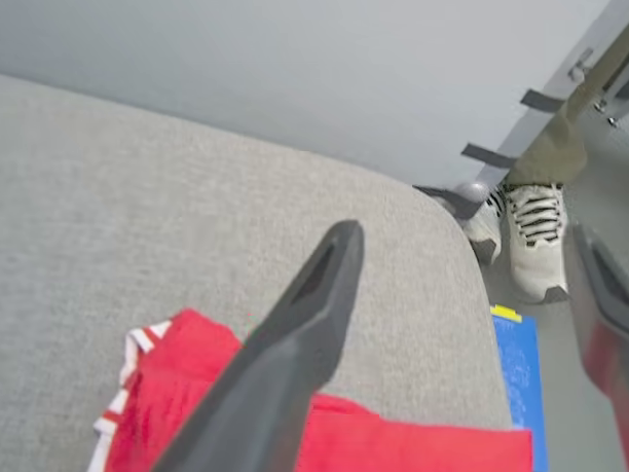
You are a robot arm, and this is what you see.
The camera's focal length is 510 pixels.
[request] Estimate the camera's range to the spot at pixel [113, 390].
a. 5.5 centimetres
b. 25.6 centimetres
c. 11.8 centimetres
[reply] b
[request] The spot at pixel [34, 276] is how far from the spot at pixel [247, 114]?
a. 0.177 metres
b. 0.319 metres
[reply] b
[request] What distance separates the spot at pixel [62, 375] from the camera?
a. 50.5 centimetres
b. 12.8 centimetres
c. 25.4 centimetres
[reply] c
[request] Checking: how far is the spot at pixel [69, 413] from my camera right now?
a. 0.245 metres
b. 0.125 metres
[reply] a
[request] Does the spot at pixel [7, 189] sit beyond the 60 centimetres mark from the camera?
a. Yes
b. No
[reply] b
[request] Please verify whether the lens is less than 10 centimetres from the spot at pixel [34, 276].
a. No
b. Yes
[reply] a
